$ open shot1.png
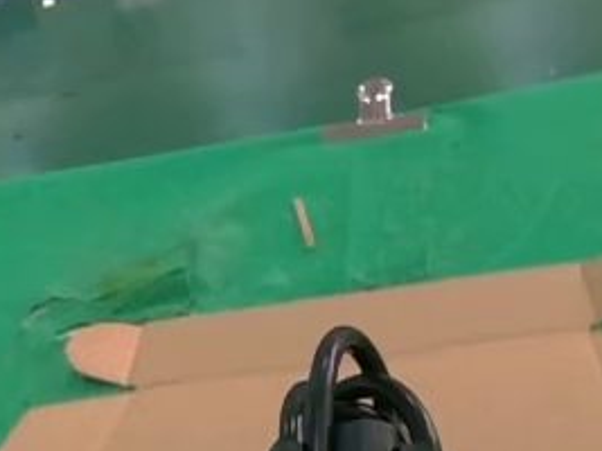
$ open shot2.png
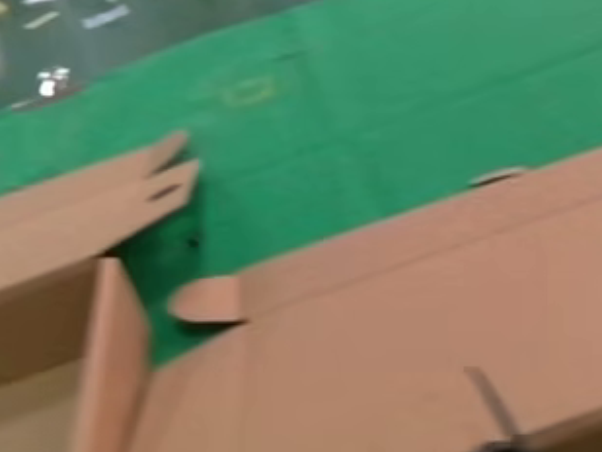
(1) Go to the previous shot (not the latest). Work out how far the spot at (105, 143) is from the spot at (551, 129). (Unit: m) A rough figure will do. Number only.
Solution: 1.91
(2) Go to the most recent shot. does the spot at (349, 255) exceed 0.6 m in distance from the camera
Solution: No.
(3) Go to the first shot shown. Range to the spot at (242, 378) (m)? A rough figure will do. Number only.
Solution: 0.45
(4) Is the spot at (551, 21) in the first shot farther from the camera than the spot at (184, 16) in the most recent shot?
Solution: No.
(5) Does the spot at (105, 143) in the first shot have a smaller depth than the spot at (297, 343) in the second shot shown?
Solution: No.
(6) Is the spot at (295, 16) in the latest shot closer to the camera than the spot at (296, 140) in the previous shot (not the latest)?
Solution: No.
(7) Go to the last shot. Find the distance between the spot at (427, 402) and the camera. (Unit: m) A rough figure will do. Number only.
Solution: 0.28
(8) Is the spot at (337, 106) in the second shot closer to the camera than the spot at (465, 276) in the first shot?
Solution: No.
